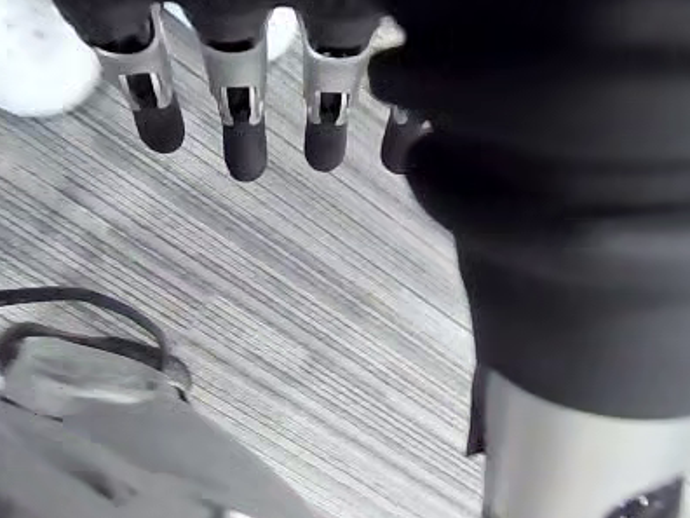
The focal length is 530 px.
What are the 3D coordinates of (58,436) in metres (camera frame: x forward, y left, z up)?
(0.180, 0.100, -0.062)

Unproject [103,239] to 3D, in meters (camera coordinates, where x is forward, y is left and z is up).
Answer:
(0.536, 0.254, 0.020)

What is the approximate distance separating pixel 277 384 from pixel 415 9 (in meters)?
0.574

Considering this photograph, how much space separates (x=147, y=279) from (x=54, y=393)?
307mm

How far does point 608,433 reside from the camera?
8.3 cm

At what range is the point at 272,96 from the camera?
605 millimetres

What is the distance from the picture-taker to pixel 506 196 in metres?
0.072

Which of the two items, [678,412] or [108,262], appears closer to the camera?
[678,412]

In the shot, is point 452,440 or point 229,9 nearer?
point 229,9

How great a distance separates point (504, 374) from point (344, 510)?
614 mm

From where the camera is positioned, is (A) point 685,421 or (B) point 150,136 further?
(B) point 150,136

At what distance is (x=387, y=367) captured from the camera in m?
0.659

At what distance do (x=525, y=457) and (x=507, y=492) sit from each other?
0.040 feet

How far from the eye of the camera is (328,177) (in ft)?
2.062

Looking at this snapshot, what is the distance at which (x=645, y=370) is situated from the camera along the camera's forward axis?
0.075m

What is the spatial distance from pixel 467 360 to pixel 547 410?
24.99 inches

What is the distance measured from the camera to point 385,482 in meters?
0.658

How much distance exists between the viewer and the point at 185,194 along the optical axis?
567mm

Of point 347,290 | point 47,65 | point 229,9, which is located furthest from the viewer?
point 347,290

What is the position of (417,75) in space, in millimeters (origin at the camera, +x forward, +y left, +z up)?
(73, -10, 25)

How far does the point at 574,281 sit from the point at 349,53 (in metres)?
0.100

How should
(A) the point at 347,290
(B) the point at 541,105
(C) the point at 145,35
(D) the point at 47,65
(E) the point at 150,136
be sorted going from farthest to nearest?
(A) the point at 347,290
(D) the point at 47,65
(E) the point at 150,136
(C) the point at 145,35
(B) the point at 541,105

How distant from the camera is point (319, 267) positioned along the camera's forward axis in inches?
24.63
